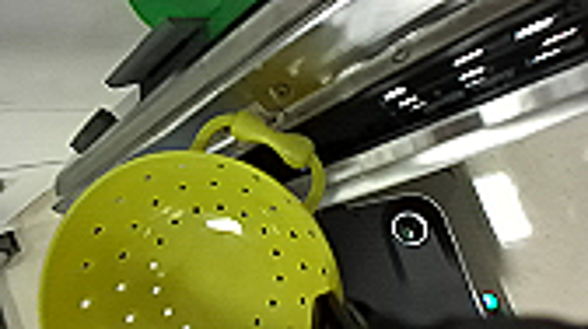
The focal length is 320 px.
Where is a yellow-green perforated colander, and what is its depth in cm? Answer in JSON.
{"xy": [190, 250], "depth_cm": 19.5}
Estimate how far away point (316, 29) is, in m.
0.196
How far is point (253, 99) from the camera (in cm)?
24.2
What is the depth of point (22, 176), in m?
1.162
